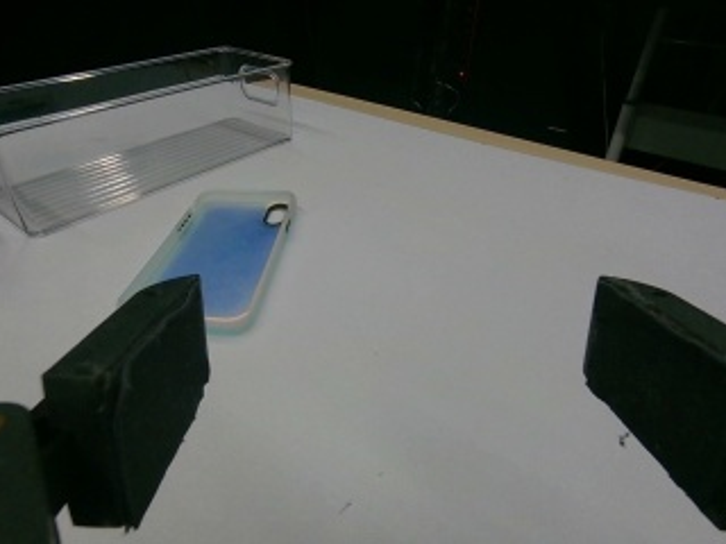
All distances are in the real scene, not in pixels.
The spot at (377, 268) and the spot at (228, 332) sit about 10.1 centimeters from each other.
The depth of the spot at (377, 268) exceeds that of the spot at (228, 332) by 5.2 centimeters.
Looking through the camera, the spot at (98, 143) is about 34.0 centimeters away.
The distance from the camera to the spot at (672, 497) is 18.9 centimeters.
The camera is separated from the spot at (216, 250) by 31.7 centimeters.
